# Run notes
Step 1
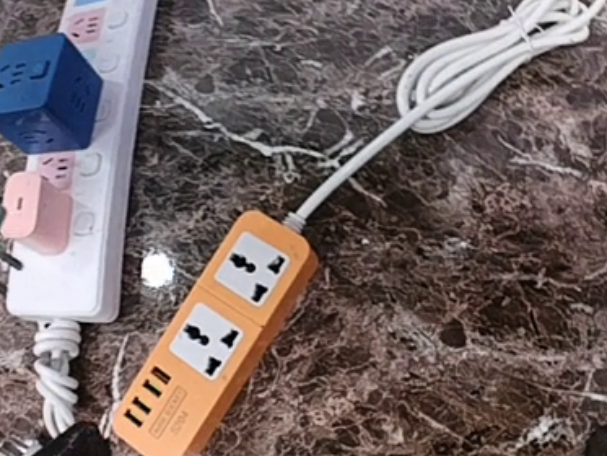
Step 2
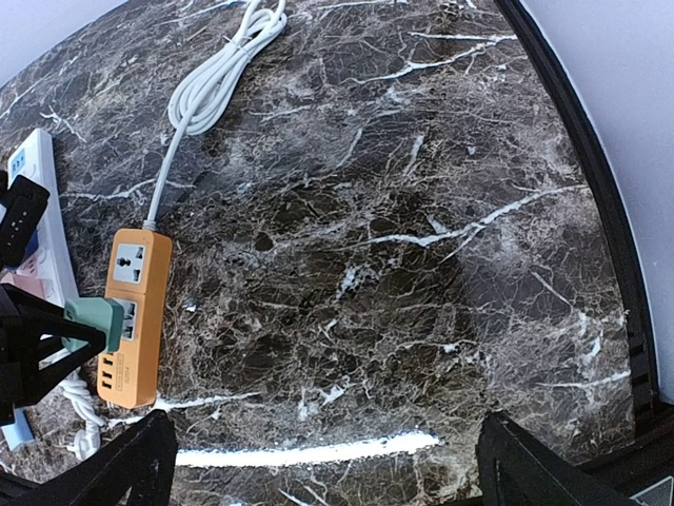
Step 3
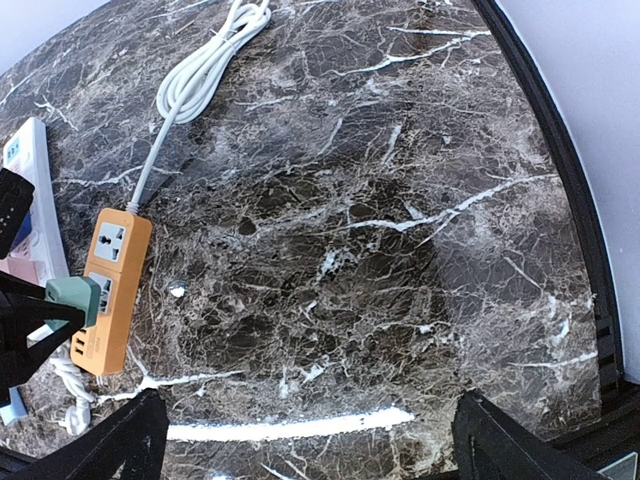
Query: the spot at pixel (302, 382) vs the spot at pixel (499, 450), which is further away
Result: spot at pixel (302, 382)
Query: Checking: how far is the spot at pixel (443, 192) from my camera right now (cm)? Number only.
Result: 27.3
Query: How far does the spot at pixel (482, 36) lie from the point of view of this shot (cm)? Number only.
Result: 29.4
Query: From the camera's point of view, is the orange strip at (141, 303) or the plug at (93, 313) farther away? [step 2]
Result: orange strip
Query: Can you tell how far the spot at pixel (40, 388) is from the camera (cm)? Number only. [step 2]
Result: 17.2
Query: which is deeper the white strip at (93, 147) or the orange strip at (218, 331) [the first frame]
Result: white strip
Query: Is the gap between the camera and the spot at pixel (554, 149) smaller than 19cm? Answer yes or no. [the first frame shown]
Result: no
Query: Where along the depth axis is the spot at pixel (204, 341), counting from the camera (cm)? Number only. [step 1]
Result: 31.2
